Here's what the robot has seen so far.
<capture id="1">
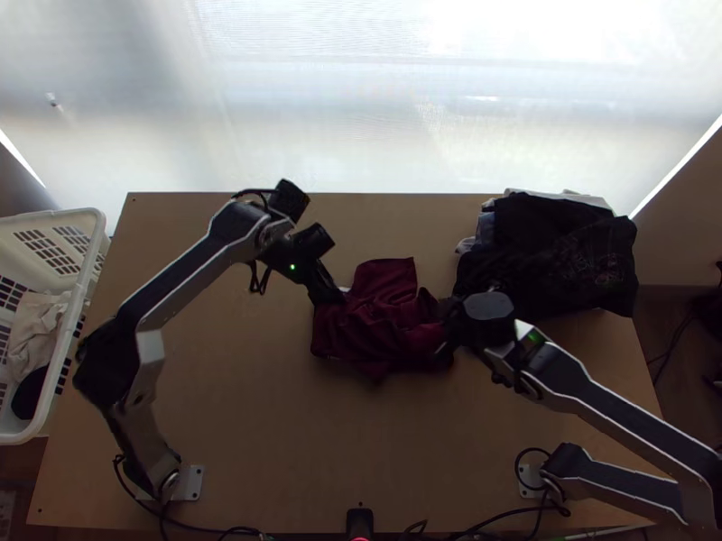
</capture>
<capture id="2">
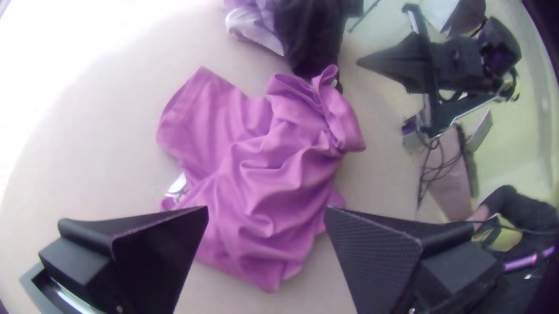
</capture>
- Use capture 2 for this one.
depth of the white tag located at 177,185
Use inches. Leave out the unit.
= 8.8
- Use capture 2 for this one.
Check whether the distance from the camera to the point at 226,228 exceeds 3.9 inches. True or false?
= true
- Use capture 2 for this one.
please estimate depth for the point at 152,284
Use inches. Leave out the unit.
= 2.1
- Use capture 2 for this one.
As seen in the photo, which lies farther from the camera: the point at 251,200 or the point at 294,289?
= point at 294,289
